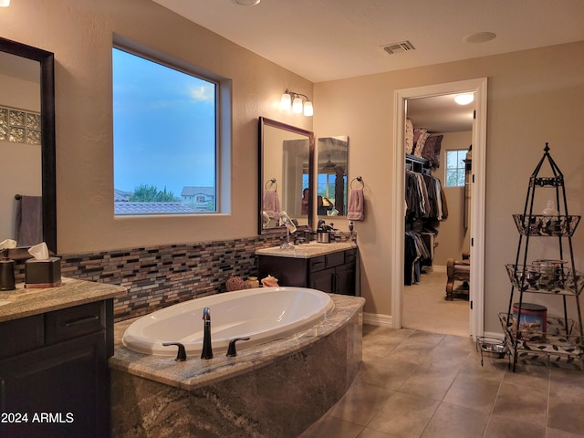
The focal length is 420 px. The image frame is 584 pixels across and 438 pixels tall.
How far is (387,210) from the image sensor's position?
4156 mm

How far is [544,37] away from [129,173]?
3.28m

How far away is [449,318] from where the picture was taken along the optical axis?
4.53 meters

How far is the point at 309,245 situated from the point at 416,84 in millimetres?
1848

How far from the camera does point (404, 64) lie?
3910 millimetres

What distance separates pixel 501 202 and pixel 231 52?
261cm

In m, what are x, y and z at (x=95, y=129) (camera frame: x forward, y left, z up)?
(2.38, 1.12, 0.51)

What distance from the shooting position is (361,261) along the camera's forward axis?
14.1 feet

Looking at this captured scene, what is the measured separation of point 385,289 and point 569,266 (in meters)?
1.57

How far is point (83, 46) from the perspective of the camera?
231 centimetres

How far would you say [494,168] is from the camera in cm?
365

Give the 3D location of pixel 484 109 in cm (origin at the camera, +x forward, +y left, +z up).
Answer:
(366, -169, 95)

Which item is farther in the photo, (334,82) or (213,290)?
(334,82)

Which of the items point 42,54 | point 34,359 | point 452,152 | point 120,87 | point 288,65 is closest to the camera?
point 34,359

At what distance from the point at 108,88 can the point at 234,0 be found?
3.20ft

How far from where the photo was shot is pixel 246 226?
3.57m

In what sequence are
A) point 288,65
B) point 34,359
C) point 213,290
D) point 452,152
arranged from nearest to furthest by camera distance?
point 34,359
point 213,290
point 288,65
point 452,152

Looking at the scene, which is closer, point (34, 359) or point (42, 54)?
point (34, 359)

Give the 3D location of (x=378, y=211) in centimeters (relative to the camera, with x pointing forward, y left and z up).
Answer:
(420, -86, 8)

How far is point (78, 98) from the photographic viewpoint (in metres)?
2.29

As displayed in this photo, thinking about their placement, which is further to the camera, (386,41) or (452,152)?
(452,152)

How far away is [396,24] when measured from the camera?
3.04 metres

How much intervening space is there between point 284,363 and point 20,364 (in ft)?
3.64
